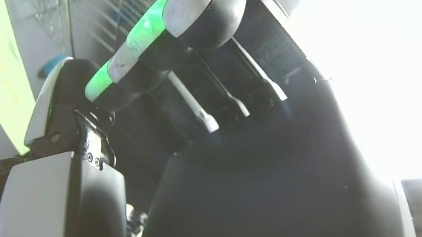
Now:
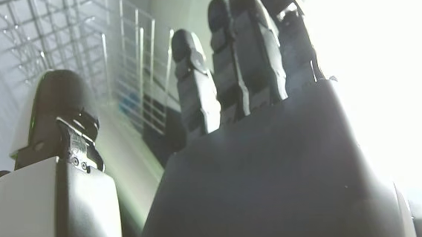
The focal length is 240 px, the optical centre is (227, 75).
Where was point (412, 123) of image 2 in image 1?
[410, 90]
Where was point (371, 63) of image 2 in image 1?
[402, 19]
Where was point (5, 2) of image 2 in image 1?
out of view
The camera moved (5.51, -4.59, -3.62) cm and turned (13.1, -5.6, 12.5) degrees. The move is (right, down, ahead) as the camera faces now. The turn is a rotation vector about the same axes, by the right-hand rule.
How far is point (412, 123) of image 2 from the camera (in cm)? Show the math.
Match in image 1: (410, 90)
Lens distortion: small
Without the rotation = (410, 90) rotated by (-13.1, 5.6, -12.5) degrees = (460, 102)
Shift in x = 460 - 412 = 48 px
Pixels from centre = 460 - 227 = 233 px
Depth = (focal length * move right - pixels from centre * move ahead) / shift = (240 * 5.51 - 233 * (-3.62)) / 48 = (1322.4 - (-843.46)) / 48 = 2165.86 / 48 = 45.1 cm
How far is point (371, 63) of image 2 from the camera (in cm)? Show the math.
Match in image 1: (402, 19)
Lens distortion: small
Without the rotation = (402, 19) rotated by (-13.1, 5.6, -12.5) degrees = (420, 33)
Shift in x = 420 - 371 = 49 px
Pixels from centre = 420 - 227 = 193 px
Depth = (focal length * move right - pixels from centre * move ahead) / shift = (240 * 5.51 - 193 * (-3.62)) / 49 = (1322.4 - (-698.66)) / 49 = 2021.06 / 49 = 41.2 cm
